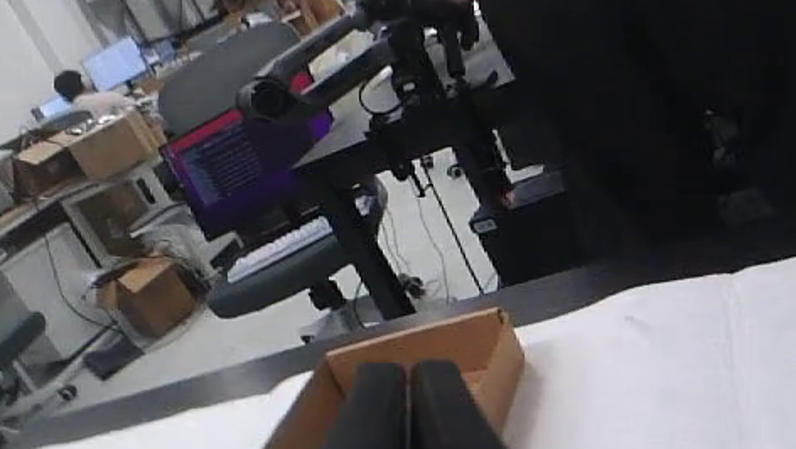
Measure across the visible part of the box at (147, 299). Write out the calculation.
Actual size ≈ 25.8 cm
Endpoints: (121, 312), (183, 282)
Apparent size = √((183 - 121)² + (312 - 282)²) = 69 px
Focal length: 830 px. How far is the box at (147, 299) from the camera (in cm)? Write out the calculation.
Depth = focal length × actual size / apparent size = 830 × 25.8 / 69 = 310.3 cm
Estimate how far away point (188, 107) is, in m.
2.075
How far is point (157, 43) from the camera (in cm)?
502.3
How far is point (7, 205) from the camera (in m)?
3.568
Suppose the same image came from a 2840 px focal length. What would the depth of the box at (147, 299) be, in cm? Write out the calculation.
Depth = focal length × actual size / apparent size = 2840 × 25.8 / 69 = 1061.9 cm
